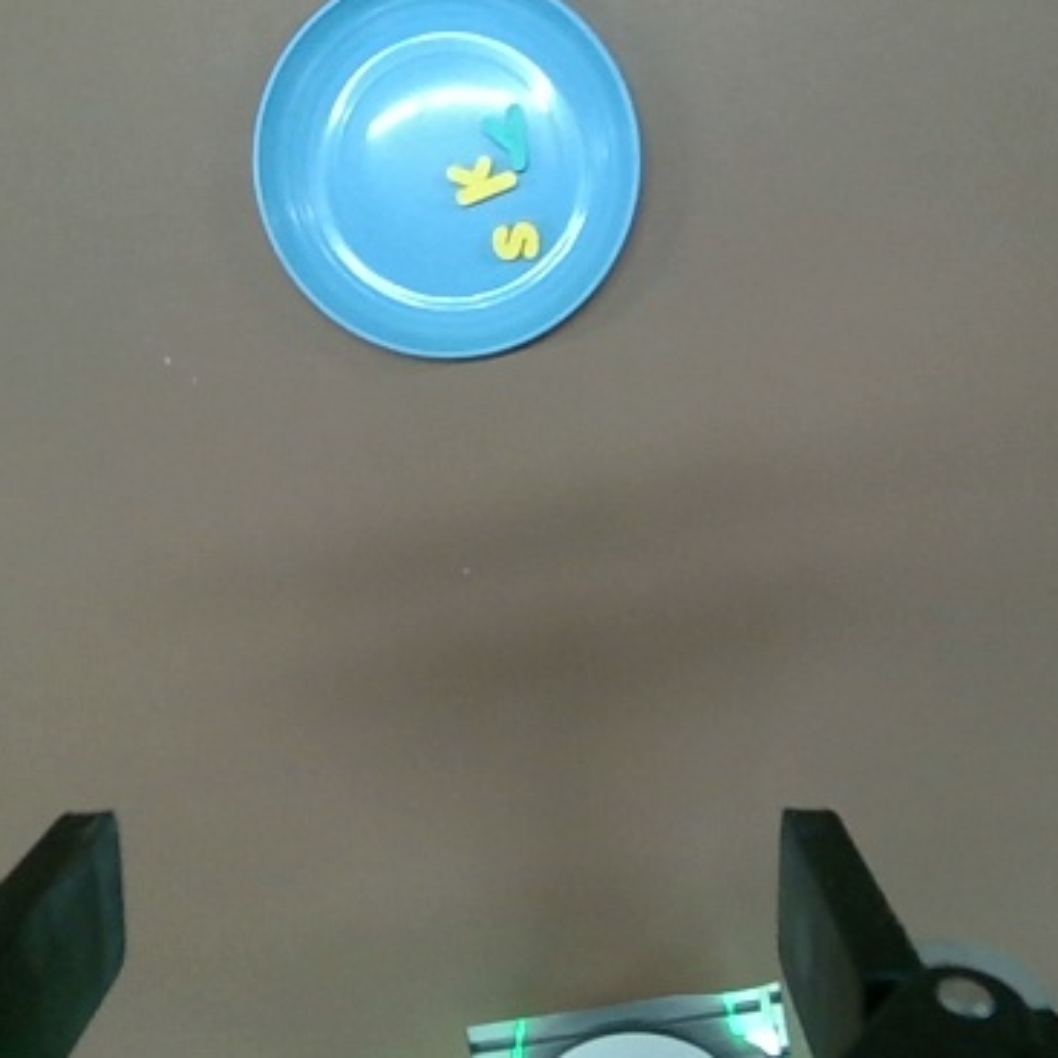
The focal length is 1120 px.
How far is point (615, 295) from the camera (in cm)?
60.1
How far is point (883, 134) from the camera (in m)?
0.584
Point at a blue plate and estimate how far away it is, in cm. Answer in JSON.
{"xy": [448, 162], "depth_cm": 58.5}
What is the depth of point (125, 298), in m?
0.607
